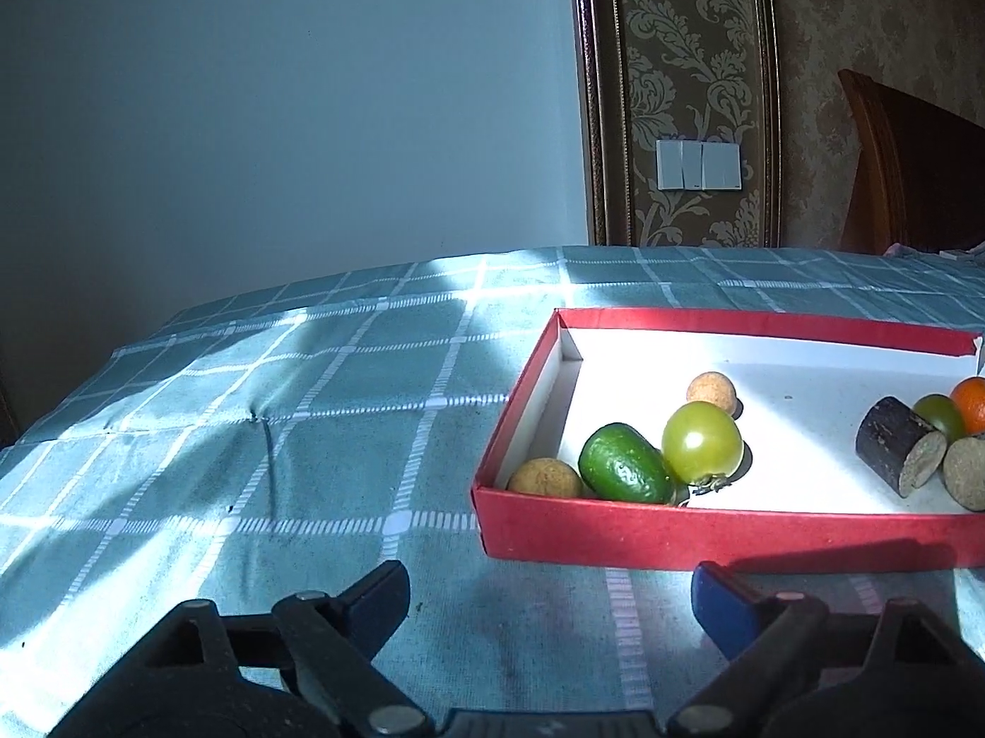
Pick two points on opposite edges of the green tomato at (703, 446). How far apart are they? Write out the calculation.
True span ~ 3.5 cm
Opposite edges: (672, 415), (731, 474)
Apparent span = sqrt((731 - 672)**2 + (474 - 415)**2) = 83 px
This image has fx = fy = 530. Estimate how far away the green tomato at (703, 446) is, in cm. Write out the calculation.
Distance = focal length * true span / apparent span = 530 * 3.5 / 83 = 22.3 cm
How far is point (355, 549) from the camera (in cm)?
20.3
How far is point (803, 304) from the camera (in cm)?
43.0
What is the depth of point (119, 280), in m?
0.658
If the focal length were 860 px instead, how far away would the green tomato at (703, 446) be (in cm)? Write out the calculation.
Distance = focal length * true span / apparent span = 860 * 3.5 / 83 = 36.3 cm
